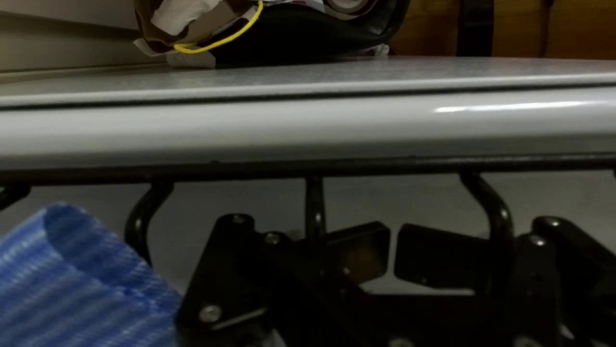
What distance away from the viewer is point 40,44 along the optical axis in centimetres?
48.8

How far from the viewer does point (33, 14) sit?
1.495 feet

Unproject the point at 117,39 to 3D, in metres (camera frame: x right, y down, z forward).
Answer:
(-0.358, -0.251, 0.656)

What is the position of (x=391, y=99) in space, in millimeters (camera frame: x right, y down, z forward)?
(31, -29, 135)

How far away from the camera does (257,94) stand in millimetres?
140

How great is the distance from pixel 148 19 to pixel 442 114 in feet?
1.170

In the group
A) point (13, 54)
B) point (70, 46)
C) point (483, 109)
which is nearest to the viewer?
point (483, 109)

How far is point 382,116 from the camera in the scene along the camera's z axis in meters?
0.131

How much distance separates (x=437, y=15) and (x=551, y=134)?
3.071 ft

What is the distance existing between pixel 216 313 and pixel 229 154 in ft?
0.207

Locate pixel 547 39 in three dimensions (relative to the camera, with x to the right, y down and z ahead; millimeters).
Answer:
(615, -350, 917)

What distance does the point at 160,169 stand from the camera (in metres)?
0.133

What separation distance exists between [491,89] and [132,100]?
142 millimetres

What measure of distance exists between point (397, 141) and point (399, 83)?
2.6cm

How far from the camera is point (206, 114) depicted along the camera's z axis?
0.132 metres

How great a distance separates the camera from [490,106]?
13.1 cm

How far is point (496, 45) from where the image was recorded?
0.922 metres

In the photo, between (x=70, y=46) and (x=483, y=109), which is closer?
(x=483, y=109)

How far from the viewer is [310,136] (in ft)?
0.429

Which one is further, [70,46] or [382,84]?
[70,46]

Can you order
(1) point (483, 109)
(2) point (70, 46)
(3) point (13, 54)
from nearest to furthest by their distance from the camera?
(1) point (483, 109) < (3) point (13, 54) < (2) point (70, 46)

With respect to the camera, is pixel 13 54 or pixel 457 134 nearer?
pixel 457 134

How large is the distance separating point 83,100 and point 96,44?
572mm
